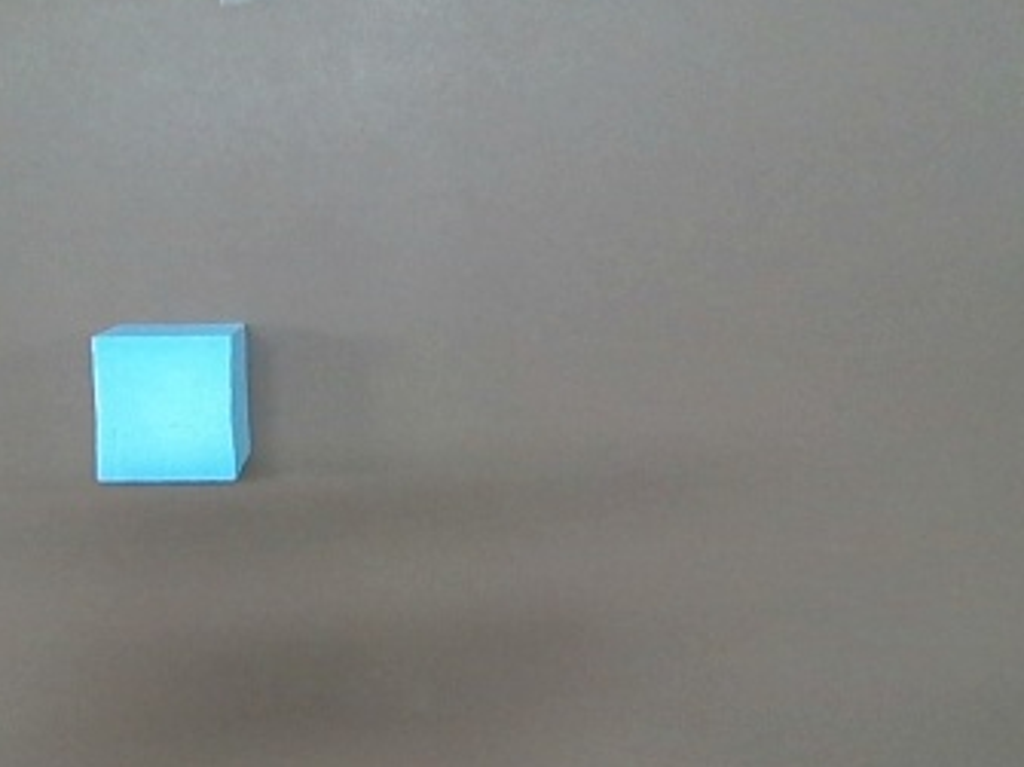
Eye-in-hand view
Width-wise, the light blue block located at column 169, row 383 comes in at 6.1 centimeters.
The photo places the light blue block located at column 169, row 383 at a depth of 48.3 centimeters.
